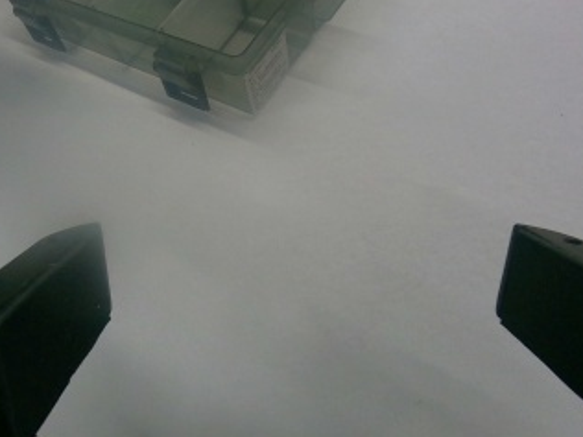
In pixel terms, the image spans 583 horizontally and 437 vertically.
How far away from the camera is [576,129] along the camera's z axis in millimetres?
192

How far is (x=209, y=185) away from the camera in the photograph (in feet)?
0.649

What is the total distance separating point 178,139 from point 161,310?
9.2 centimetres

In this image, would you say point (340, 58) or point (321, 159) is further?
point (340, 58)

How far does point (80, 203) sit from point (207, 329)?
9.8 centimetres

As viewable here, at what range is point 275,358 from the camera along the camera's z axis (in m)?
0.162

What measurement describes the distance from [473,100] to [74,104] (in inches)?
8.71

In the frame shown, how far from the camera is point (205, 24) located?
0.699 ft

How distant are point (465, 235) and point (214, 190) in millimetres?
116

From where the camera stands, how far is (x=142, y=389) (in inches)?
6.34

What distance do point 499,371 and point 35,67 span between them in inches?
11.94

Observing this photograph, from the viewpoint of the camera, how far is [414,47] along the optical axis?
0.221m

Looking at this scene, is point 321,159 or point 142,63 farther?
point 142,63

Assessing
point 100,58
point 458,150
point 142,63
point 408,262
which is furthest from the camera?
point 100,58

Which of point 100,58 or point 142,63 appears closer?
point 142,63

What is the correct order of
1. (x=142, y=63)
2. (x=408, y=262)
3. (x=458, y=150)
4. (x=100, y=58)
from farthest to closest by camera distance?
1. (x=100, y=58)
2. (x=142, y=63)
3. (x=458, y=150)
4. (x=408, y=262)

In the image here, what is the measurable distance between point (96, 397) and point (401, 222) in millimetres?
151

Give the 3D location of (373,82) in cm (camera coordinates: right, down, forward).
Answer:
(4.3, -7.2, 21.4)

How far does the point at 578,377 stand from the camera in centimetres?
8.1

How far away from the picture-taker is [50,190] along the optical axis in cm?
20.7

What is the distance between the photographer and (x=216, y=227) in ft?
0.617

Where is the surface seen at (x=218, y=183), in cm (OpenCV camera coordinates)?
(-3.7, -1.7, 19.8)

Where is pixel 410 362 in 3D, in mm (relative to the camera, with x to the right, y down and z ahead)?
(45, 55, 157)
